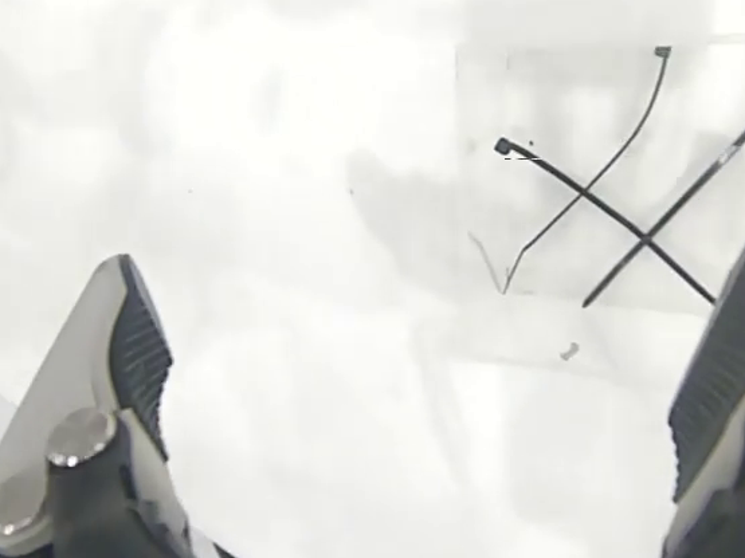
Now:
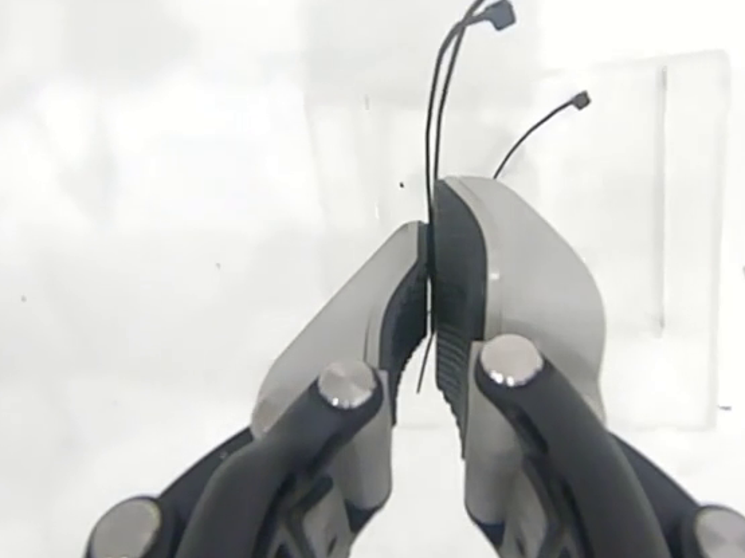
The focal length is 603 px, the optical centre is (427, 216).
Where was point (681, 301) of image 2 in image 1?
out of view
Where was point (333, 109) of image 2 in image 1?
[481, 65]
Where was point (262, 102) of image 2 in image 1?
[418, 50]
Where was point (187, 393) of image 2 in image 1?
[306, 297]
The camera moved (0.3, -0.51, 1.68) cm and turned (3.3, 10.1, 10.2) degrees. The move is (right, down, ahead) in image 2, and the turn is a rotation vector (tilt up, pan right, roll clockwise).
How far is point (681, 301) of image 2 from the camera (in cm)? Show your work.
Same point in image 1: out of view, so can't triangulate
Depth ≈ 18.0 cm
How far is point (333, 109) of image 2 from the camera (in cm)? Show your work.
Same point in image 1: (481, 65)
Lens distortion: small
Without the rotation = (481, 65) rotated by (-3.3, -10.1, -10.2) degrees = (351, 103)
Parallax in x = 351 − 333 = 18 px
Pixels from centre = 351 − 427 = -76 px
Depth = (focal length × move right − pixels from centre × move ahead) / parallax = (603 × 0.3 − (-76) × 1.68) / 18 = (180.9 − (-127.68)) / 18 = 308.58 / 18 = 17.1 cm
